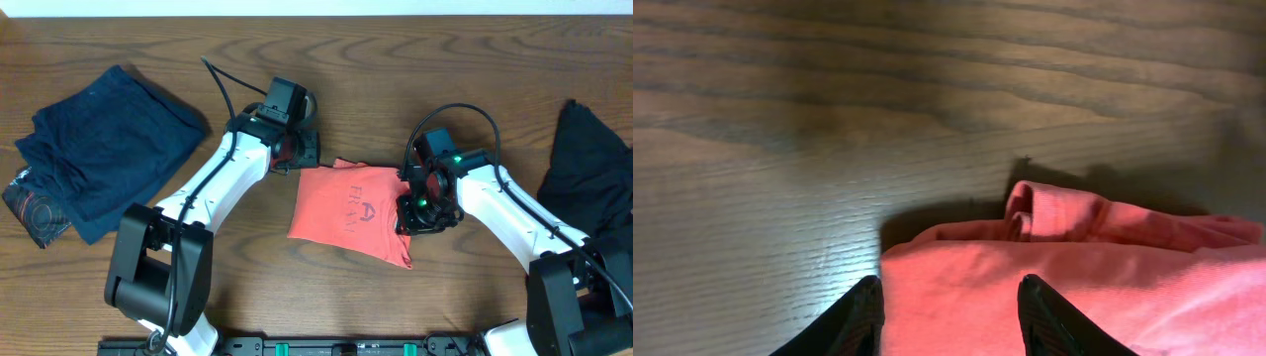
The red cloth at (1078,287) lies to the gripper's right.
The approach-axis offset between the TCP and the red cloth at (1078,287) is 0.038 m.
